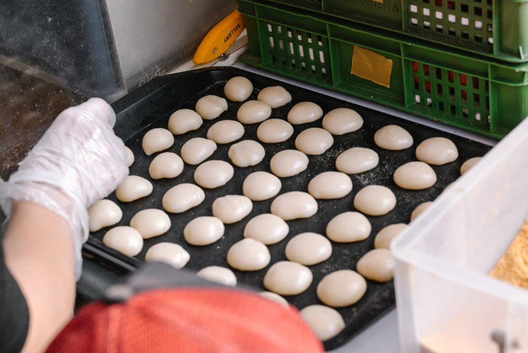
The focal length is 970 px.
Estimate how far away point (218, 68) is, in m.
1.399
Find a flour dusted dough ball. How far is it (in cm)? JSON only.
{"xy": [341, 288], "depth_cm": 106.0}
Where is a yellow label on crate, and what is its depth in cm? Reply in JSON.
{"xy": [371, 66], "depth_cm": 126.6}
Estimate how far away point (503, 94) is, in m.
1.154
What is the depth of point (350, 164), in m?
1.214
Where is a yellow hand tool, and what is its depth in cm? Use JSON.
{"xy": [220, 38], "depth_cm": 144.3}
